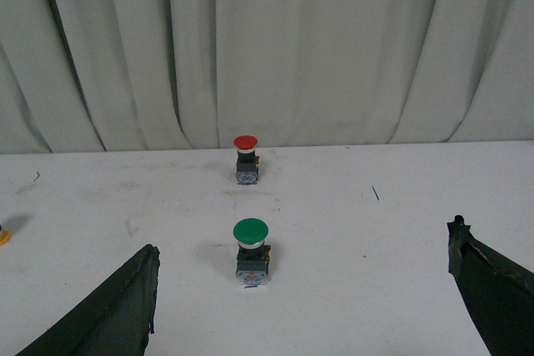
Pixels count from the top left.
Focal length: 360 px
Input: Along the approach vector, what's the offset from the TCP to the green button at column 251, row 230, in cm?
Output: Approximately 22.5 cm
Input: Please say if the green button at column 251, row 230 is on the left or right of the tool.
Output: Left
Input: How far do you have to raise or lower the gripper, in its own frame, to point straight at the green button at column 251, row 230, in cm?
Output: Down 18.6 cm
